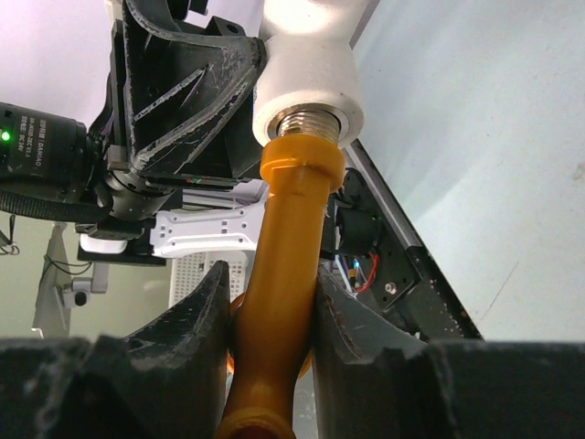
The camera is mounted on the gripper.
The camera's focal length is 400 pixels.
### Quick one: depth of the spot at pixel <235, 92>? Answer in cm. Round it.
roughly 14 cm

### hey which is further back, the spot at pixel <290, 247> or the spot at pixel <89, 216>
the spot at pixel <89, 216>

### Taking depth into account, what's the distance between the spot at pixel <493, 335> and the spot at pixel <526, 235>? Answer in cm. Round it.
roughly 10 cm

